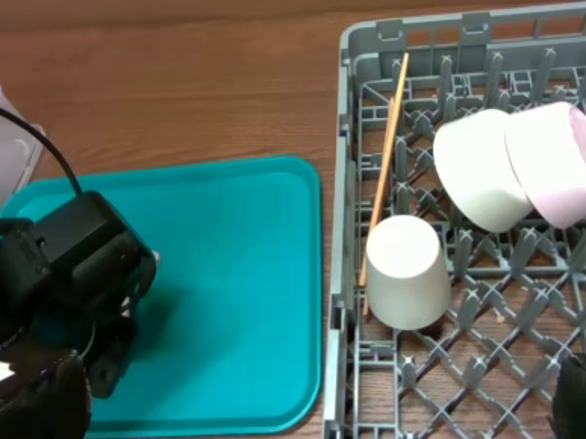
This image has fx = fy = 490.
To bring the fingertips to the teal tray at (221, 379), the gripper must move 3.8 inches to the left, 11.3 inches down and 11.3 inches forward.
